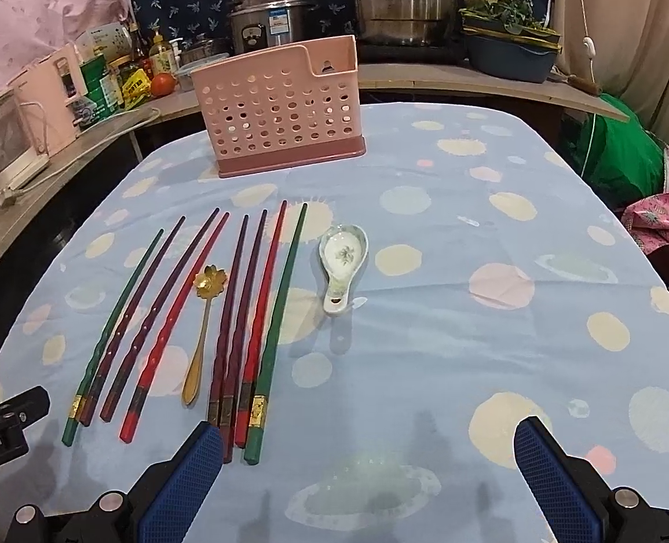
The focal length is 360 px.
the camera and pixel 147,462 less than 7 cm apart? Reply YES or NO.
NO
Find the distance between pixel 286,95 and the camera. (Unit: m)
Its depth is about 0.364 m.
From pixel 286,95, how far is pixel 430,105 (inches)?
They're about 12.4 in apart.
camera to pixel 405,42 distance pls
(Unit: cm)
I'd estimate 73.7 cm.
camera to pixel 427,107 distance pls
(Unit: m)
It's 0.557 m away.
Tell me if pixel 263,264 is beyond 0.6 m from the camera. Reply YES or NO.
NO
